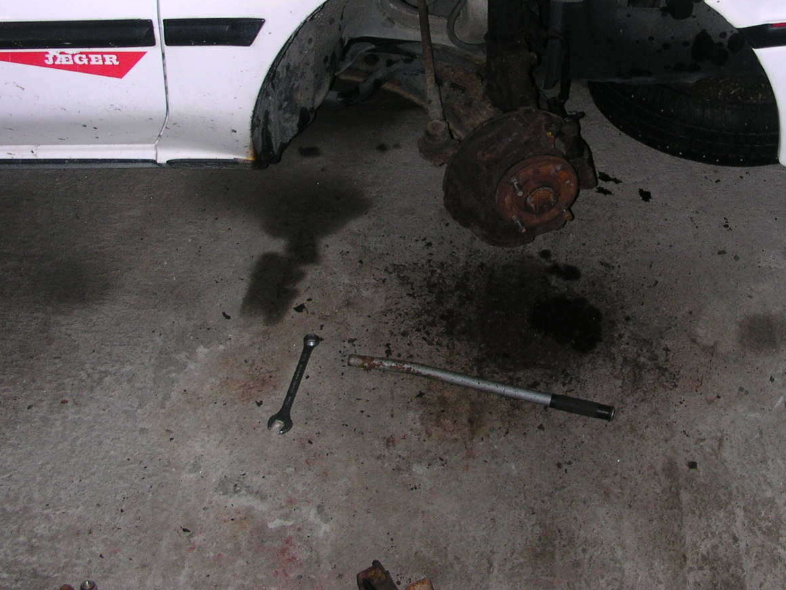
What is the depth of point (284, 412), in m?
1.810
